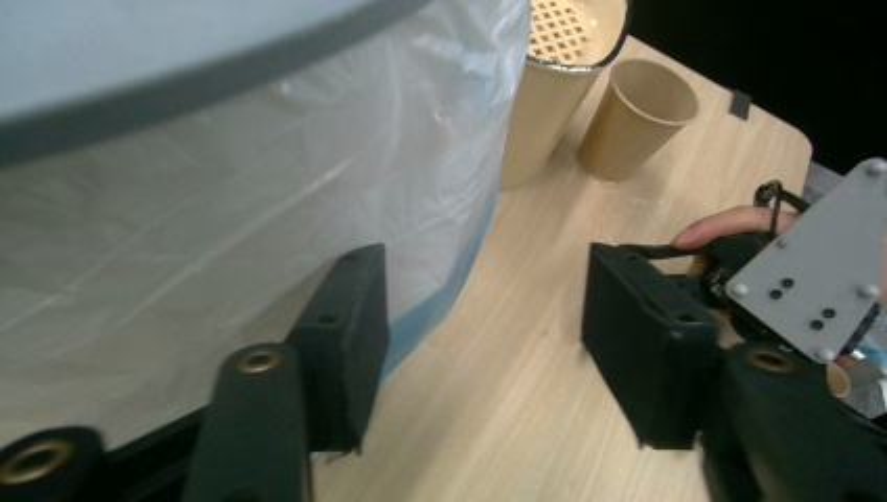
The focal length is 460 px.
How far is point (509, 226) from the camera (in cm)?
35.4
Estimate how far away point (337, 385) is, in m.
0.07
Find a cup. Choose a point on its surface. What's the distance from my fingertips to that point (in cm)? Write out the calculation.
Where the fingertips would meet: pixel (482, 281), depth ~ 11.4 cm
Cup: pixel (626, 130), depth ~ 34.5 cm
Ahead = object depth - fingertip depth = 34.5 - 11.4 = 23.1 cm
Right of the fingertips ~ 13.0 cm
Down from the fingertips ~ -9.9 cm
Distance = sqrt(ahead**2 + right**2 + down**2) = sqrt(23.1**2 + 13.0**2 + (-9.9)**2) = 28.3 cm
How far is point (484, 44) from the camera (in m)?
0.09
